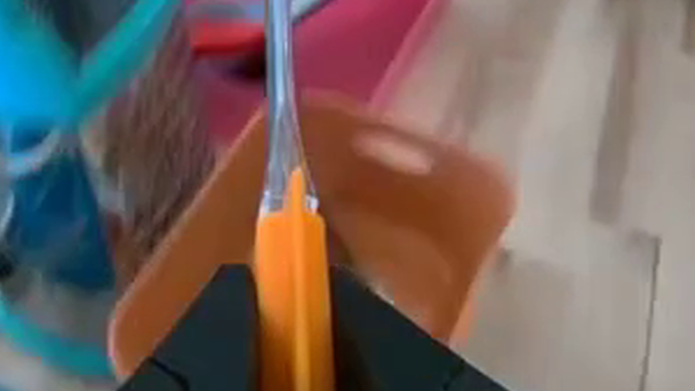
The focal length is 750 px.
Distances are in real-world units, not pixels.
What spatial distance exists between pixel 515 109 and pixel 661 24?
16.1cm

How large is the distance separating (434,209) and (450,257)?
0.100 feet

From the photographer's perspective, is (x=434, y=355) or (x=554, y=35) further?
(x=554, y=35)

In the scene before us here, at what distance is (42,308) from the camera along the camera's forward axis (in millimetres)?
376

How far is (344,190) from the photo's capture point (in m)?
0.46

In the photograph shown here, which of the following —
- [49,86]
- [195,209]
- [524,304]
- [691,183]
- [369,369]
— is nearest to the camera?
[369,369]

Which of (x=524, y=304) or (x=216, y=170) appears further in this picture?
(x=524, y=304)

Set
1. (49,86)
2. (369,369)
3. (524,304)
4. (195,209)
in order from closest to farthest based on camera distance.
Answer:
(369,369), (49,86), (195,209), (524,304)

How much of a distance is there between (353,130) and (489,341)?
0.14 m

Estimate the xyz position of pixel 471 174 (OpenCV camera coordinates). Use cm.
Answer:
(6.3, -1.1, 41.4)

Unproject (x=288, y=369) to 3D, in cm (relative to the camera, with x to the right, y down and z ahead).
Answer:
(-0.7, 2.0, 8.7)

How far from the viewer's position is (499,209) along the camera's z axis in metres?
0.40

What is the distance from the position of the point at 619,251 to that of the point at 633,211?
3.3 cm

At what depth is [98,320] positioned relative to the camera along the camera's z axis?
1.208 ft

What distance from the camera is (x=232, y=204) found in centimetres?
40.6

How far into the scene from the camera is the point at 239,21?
509mm

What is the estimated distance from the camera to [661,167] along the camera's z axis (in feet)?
1.72

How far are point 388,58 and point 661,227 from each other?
21.2 centimetres

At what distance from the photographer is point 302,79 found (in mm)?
547

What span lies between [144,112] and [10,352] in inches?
6.96

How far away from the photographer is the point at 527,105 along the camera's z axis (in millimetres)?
553

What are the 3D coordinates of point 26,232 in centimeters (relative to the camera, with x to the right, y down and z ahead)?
(-15.0, 1.8, 33.1)

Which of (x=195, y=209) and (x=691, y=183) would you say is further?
(x=691, y=183)
